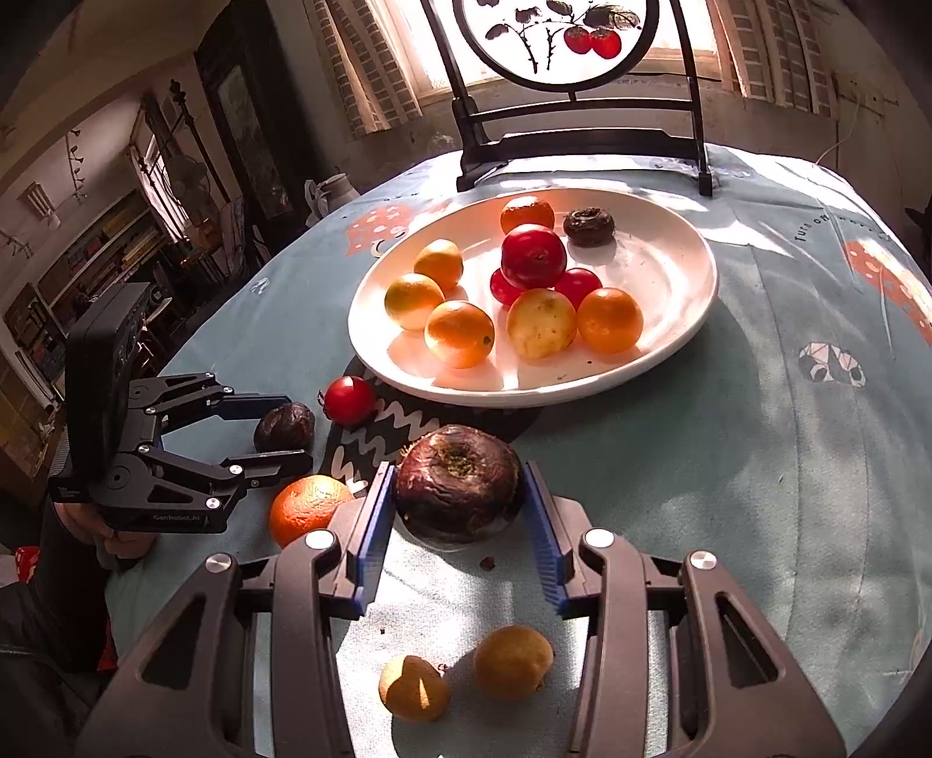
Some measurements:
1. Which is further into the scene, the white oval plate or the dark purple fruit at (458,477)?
the white oval plate
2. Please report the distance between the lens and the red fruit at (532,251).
about 0.182 m
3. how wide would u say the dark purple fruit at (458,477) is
about 0.038 m
